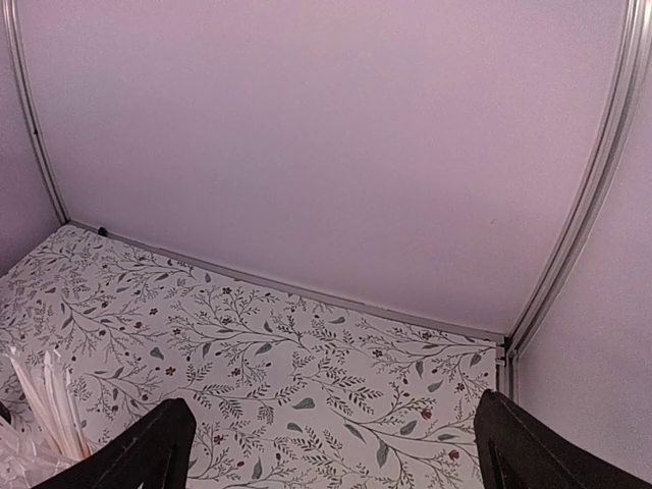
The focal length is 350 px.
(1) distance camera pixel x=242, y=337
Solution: That's 545 millimeters.
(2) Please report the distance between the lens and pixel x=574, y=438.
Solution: 281 millimeters or so.
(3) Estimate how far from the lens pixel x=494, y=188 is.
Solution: Somewhere near 434 millimeters.
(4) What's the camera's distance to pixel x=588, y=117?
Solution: That's 333 millimeters.
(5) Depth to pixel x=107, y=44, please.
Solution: It's about 483 millimeters away.
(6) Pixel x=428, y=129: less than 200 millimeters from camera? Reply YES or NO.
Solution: NO
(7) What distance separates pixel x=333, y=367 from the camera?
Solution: It's about 505 millimeters away.
